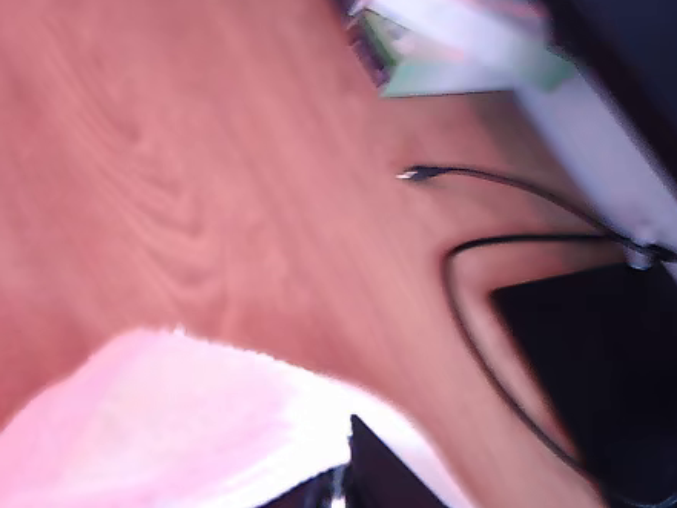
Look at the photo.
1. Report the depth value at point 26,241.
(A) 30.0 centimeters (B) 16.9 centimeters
(A) 30.0 centimeters
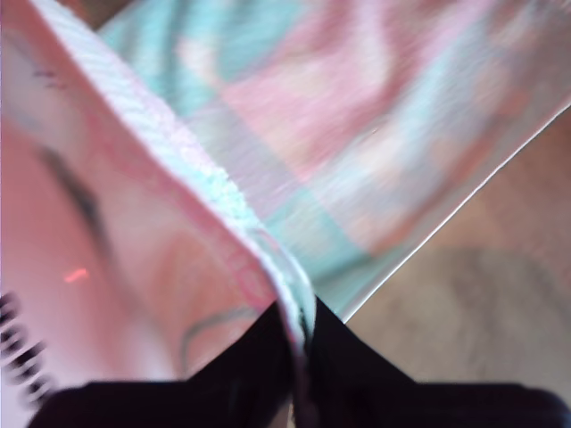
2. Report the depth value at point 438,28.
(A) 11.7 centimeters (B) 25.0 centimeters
(B) 25.0 centimeters
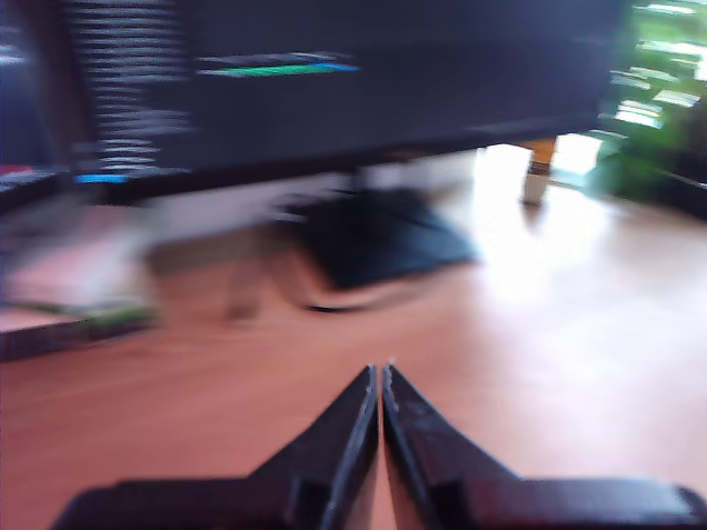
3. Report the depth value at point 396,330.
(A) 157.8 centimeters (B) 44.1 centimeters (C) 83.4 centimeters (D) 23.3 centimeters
(B) 44.1 centimeters
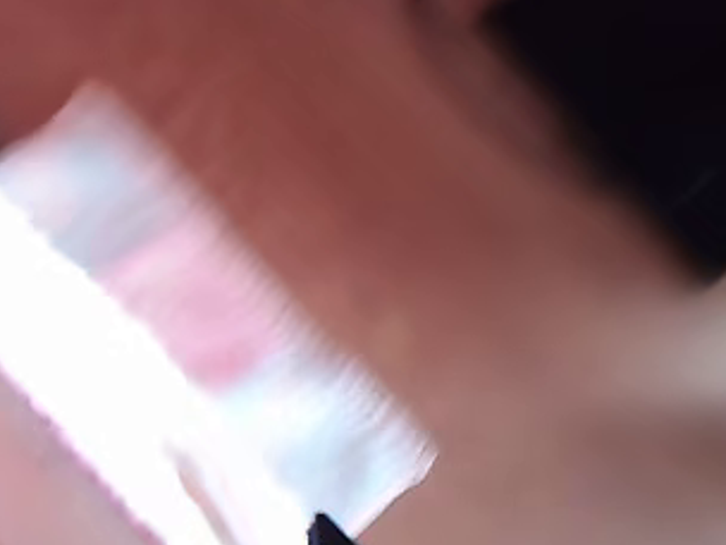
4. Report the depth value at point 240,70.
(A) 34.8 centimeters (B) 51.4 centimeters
(B) 51.4 centimeters
